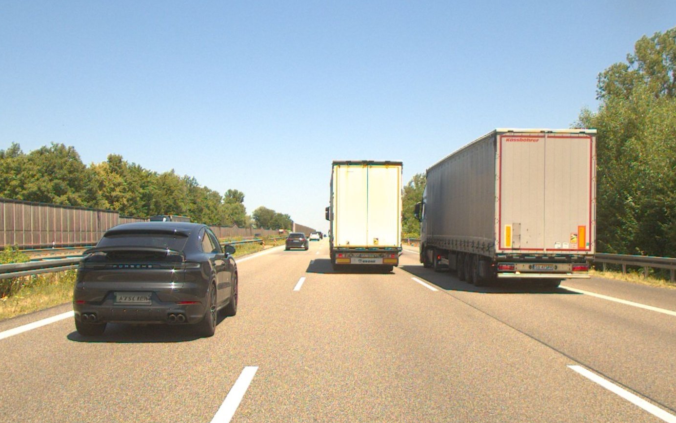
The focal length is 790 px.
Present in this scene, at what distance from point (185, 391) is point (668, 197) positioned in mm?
26638

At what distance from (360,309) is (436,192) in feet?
50.8

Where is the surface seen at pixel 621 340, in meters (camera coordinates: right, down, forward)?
(4.03, 1.74, 11.25)

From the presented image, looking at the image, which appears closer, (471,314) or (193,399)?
(193,399)

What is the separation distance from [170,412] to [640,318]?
32.6 ft

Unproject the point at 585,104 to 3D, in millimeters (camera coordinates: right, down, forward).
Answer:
(11623, -4787, 37299)

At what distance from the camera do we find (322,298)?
1840 centimetres

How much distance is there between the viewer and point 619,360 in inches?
374

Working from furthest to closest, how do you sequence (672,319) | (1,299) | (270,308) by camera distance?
1. (1,299)
2. (270,308)
3. (672,319)

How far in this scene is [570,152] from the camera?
1903cm

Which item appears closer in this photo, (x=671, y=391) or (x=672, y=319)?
(x=671, y=391)

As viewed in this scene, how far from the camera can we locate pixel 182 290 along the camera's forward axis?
941cm

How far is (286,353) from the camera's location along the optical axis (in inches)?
391

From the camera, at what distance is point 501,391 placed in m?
7.68

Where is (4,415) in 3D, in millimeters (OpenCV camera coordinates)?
(-2795, 1623, 6517)

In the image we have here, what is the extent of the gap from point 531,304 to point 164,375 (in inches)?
401

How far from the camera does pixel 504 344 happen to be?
10838mm

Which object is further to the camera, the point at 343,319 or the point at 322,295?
the point at 322,295

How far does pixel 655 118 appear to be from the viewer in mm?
36441

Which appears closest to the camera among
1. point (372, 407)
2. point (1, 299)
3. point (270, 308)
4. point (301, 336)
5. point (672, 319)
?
point (372, 407)

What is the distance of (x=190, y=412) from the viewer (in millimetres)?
6704

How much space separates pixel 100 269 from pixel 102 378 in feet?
3.95

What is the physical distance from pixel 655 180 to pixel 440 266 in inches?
347
